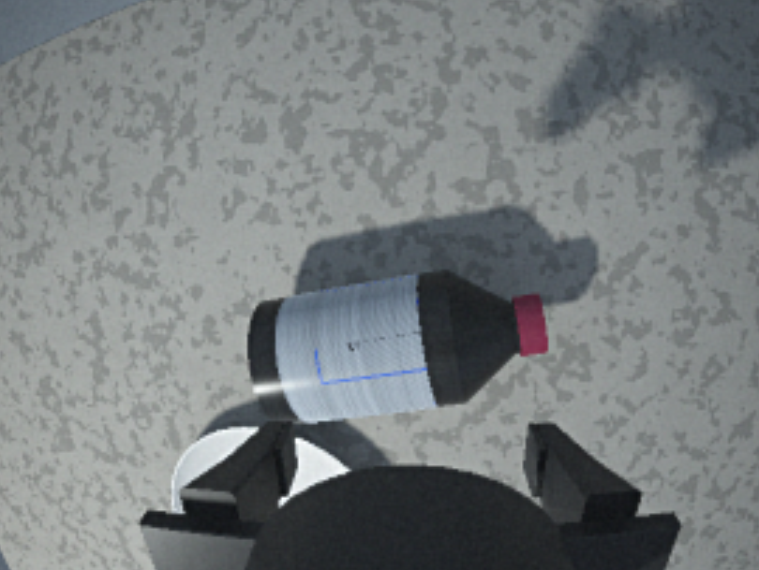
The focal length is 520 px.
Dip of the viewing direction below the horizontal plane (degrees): 76°
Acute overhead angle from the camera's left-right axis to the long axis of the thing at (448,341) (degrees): 11°
